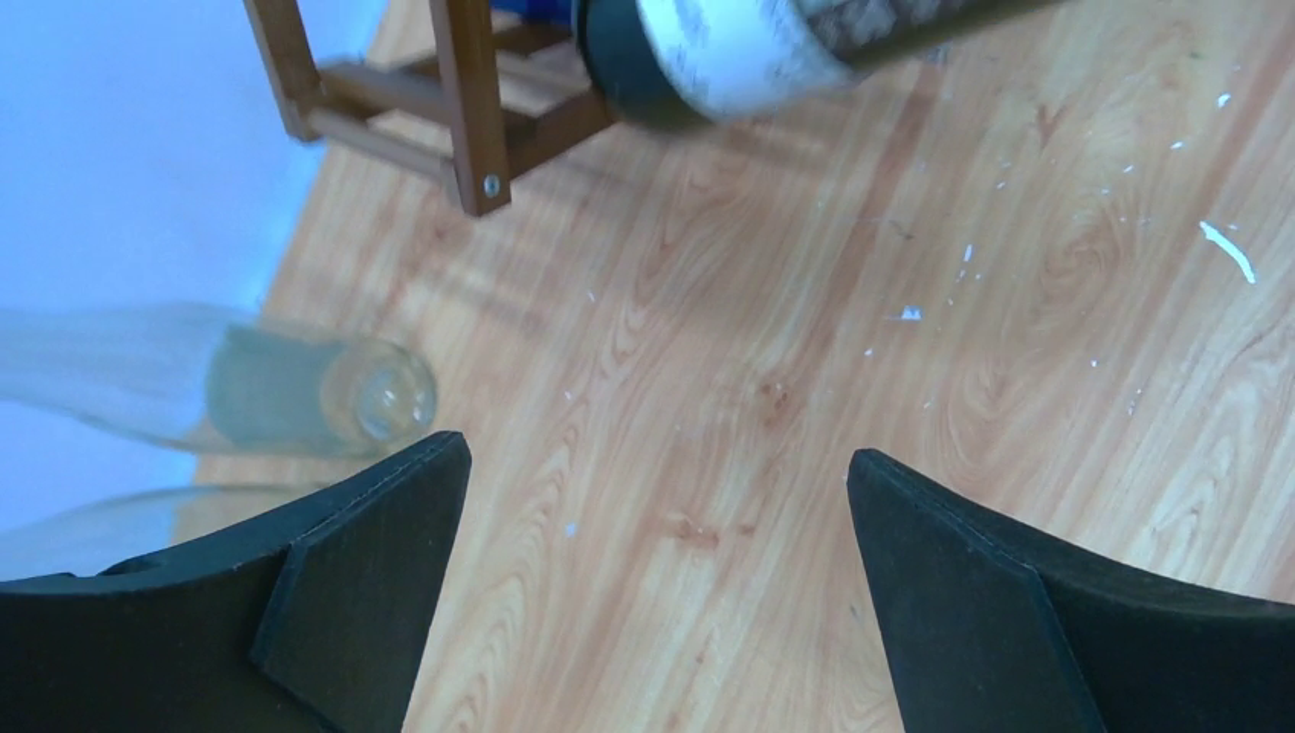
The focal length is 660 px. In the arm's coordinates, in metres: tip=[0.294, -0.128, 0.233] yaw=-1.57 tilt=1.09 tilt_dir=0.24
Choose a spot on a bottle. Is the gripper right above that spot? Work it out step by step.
Bottle: pixel (200, 377)
Going straight down, the gripper lands at: (835, 475)
Offset right in the picture ~ -0.289 m
Offset up in the picture ~ 0.042 m
Picture right, in the arm's axes = (cos(yaw), sin(yaw)) = (cos(-1.57), sin(-1.57)) = (0.001, -1.000)
Picture up, in the arm's axes = (-sin(yaw), cos(yaw)) = (1.000, 0.001)
Move = offset right * picture right + offset up * picture up = -0.289 * (0.001, -1.000) + 0.042 * (1.000, 0.001) = (0.042, 0.289) m
New position = tip + move = (0.294, -0.128) + (0.042, 0.289) = (0.336, 0.161) m
Distance to move = sqrt(0.042**2 + 0.289**2) = 0.292 m
Lined up (within 0.02 m)? 0.292 >= 0.02, so no
